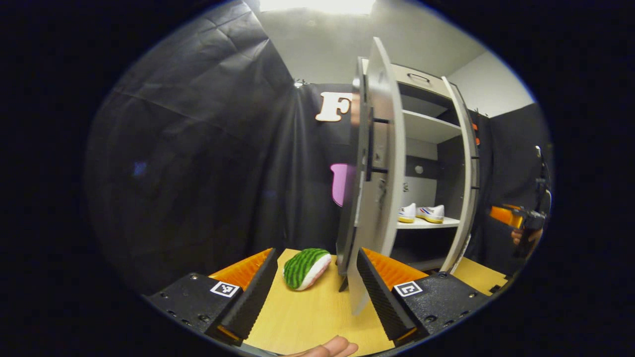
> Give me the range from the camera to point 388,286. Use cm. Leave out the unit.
7.1
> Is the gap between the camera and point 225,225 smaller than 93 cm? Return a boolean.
True
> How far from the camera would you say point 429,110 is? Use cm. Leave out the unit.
58.5
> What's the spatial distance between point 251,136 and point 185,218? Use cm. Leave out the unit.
43.3
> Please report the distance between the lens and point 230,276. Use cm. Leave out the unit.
7.7
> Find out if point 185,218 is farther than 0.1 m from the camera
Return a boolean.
True
